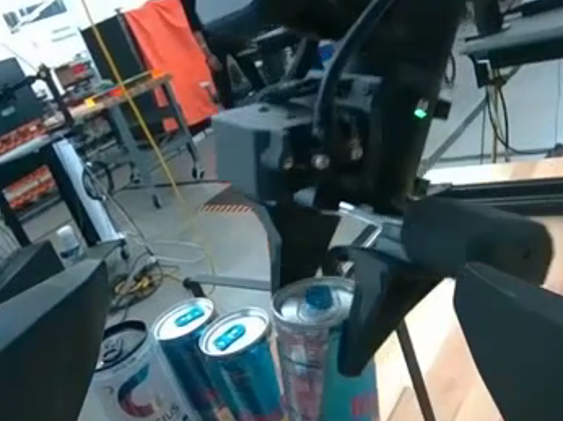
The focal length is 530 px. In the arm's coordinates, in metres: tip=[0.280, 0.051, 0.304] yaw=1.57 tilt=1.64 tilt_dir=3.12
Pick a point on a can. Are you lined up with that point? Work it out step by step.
Can: pixel (331, 399)
Where the gripper would land if it went straight down: below the image
Offset right in the image ≈ -0.006 m
Offset up in the image ≈ 0.136 m
Image right, in the arm's axes = (cos(yaw), sin(yaw)) = (cos(1.57), sin(1.57)) = (0.001, 1.000)
Image up, in the arm's axes = (-sin(yaw), cos(yaw)) = (-1.000, 0.001)
Move = offset right · image right + offset up · image up = -0.006 · (0.001, 1.000) + 0.136 · (-1.000, 0.001) = (-0.136, -0.006) m
Goal = tip + move = (0.280, 0.051) + (-0.136, -0.006) = (0.144, 0.045) m
Length of the move = √((-0.136)² + (-0.006)²) = 0.136 m
Lined up (within 0.02 m)? 0.136 ≥ 0.02, so no
